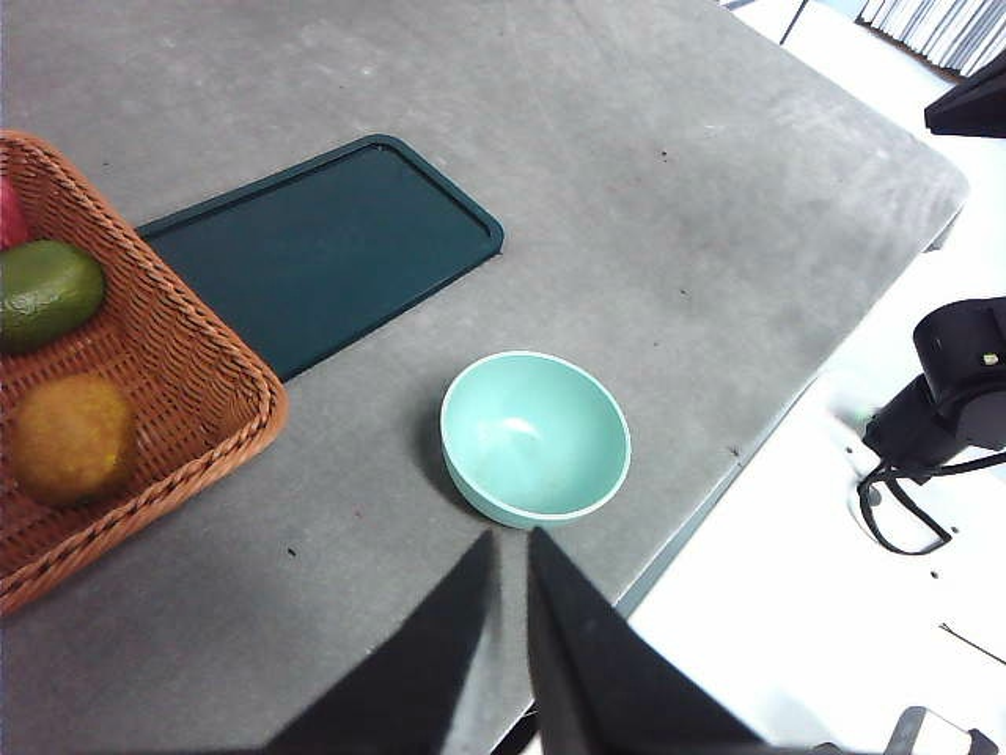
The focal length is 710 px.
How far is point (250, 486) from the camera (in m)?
0.43
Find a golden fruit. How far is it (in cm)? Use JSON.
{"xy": [71, 438], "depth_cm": 36.1}
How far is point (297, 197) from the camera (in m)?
0.57
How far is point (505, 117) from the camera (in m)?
0.72
